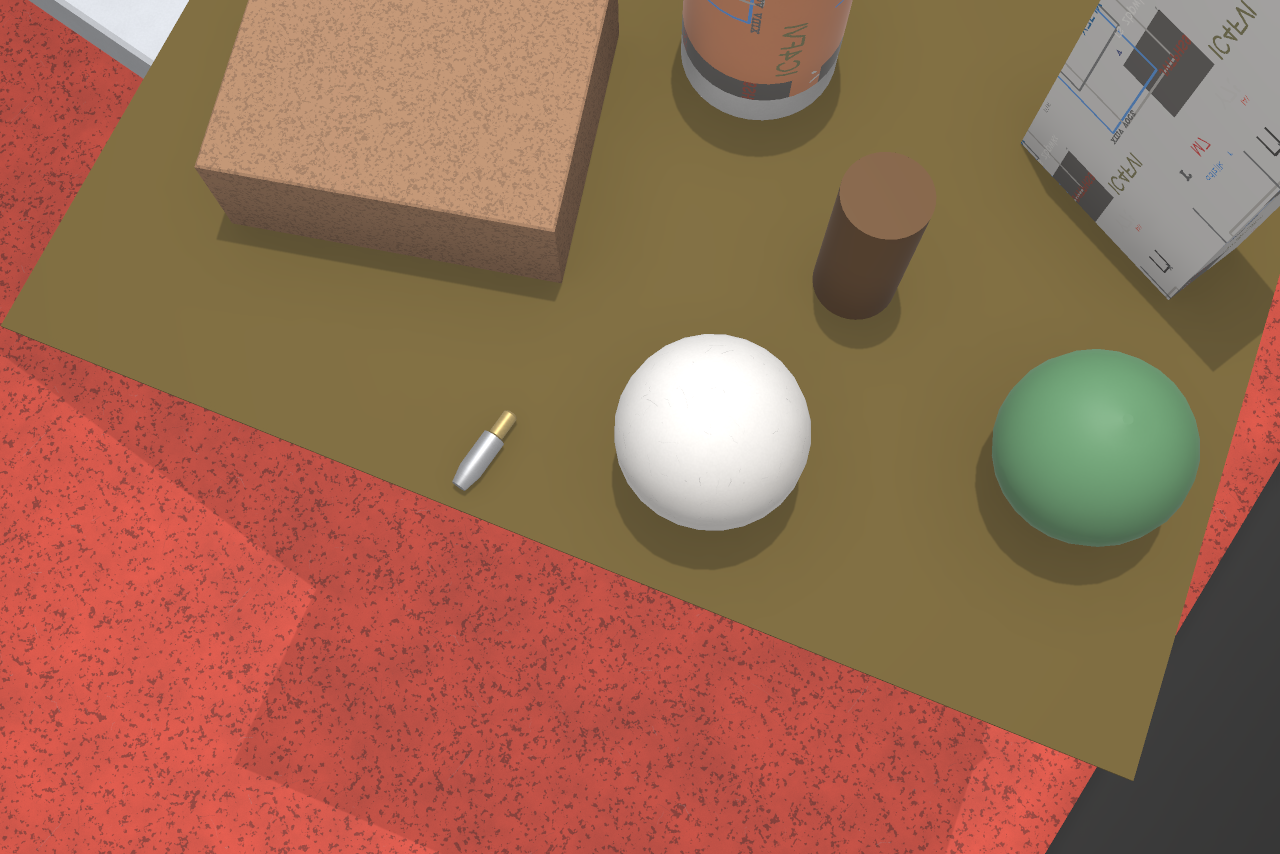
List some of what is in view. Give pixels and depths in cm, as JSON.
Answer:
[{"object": "plug", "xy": [483, 452], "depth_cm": 47.6}]

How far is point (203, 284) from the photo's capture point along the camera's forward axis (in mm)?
504

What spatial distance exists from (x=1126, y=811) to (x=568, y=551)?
0.77 metres

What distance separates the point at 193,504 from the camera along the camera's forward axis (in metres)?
1.29

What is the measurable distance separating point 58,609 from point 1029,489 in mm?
1085

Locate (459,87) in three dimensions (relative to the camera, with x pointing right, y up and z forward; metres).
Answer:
(-0.064, 0.121, 0.474)

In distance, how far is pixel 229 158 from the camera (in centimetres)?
46.6

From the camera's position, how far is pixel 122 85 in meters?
1.43

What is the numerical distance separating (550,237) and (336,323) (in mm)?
94

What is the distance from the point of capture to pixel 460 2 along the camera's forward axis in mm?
484

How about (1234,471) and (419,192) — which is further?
(1234,471)

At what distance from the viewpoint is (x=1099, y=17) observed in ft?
1.43

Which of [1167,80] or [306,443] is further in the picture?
[306,443]

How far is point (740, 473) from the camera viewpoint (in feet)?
1.39

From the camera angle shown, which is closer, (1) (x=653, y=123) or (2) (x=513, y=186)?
(2) (x=513, y=186)

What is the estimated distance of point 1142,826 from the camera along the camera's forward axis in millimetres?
1014

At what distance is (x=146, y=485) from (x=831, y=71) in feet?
3.21

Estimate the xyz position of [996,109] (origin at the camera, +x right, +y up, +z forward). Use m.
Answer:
(0.141, 0.125, 0.525)
